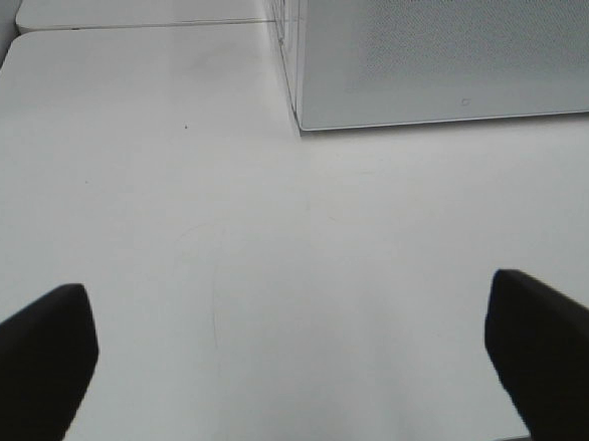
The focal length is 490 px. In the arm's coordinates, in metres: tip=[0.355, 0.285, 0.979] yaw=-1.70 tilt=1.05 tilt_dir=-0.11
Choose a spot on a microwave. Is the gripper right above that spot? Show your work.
Microwave: pixel (369, 62)
Spot straight below the gripper: below the image
Offset right in the image ~ 0.072 m
Offset up in the image ~ 0.362 m
Image right, in the arm's axes = (cos(yaw), sin(yaw)) = (cos(-1.70), sin(-1.70)) = (-0.129, -0.992)
Image up, in the arm's axes = (-sin(yaw), cos(yaw)) = (0.992, -0.129)
Move = offset right * image right + offset up * image up = 0.072 * (-0.129, -0.992) + 0.362 * (0.992, -0.129) = (0.350, -0.118) m
Goal = tip + move = (0.355, 0.285) + (0.350, -0.118) = (0.705, 0.167) m
Distance to move = sqrt(0.350**2 + (-0.118)**2) = 0.369 m
Lined up (within 0.02 m)? 0.369 >= 0.02, so no
